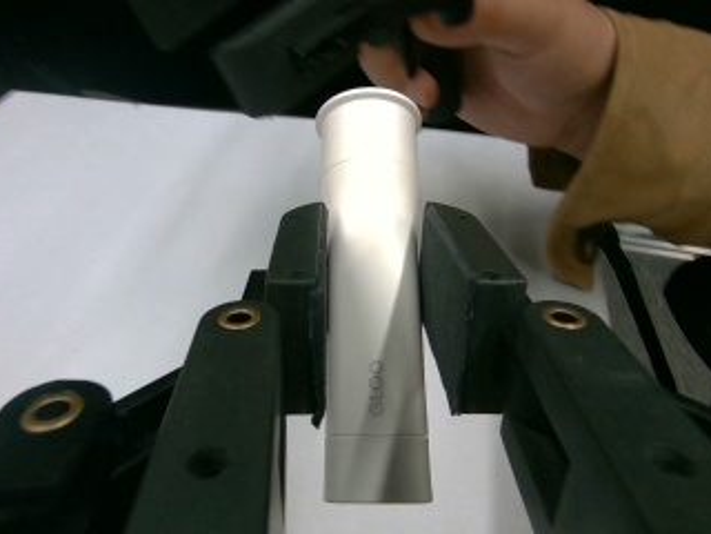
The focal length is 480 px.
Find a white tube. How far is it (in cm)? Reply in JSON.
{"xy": [369, 119], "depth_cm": 11.3}
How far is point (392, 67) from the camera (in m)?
0.193
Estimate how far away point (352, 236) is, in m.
0.104
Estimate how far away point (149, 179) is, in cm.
35.5
